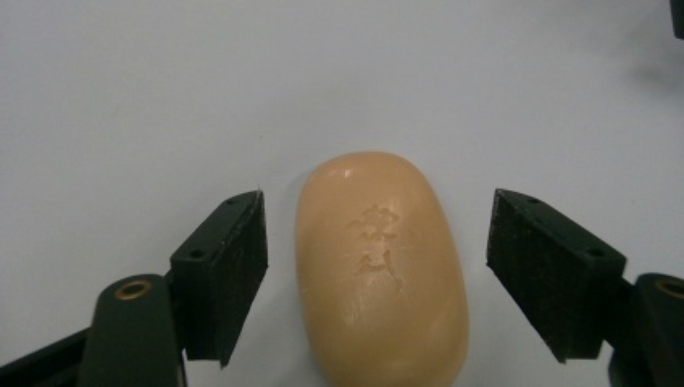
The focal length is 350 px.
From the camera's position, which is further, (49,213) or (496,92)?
(496,92)

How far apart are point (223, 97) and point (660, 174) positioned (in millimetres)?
212

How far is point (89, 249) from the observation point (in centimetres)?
14.4

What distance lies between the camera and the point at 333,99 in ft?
0.599

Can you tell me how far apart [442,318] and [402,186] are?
0.047 metres

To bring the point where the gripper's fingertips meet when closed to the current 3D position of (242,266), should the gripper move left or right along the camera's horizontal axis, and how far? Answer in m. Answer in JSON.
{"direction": "left", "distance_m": 0.033}

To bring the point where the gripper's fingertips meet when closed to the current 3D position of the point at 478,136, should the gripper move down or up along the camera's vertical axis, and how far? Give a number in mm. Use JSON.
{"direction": "up", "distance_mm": 34}

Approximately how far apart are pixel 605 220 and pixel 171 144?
0.199 metres

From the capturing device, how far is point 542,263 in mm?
75

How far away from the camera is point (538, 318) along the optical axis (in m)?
0.077

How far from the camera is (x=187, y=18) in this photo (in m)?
0.219

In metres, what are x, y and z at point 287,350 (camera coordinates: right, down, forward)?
(-0.019, 0.056, 0.124)

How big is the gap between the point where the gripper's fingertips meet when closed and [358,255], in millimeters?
15

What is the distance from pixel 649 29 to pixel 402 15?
5.67 inches

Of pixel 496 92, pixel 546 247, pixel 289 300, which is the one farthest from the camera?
pixel 496 92

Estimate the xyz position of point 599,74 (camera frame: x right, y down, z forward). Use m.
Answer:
(0.140, -0.064, 0.187)

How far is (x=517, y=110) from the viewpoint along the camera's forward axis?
17.6 centimetres

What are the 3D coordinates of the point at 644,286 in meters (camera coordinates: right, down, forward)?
(0.054, 0.017, 0.061)

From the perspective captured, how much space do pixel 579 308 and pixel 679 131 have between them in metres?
0.164

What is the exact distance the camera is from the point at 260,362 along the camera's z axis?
0.122 meters

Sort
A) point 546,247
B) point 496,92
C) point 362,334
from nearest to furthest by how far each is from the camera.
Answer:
point 546,247, point 362,334, point 496,92

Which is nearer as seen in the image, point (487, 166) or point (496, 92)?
point (487, 166)

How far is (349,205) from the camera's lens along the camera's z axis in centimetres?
12.5

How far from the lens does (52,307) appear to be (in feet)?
0.437

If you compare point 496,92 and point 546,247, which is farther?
point 496,92

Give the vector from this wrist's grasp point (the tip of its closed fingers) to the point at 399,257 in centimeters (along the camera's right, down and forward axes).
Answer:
(0.9, 1.4, 0.2)

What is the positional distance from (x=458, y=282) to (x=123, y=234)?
0.445ft
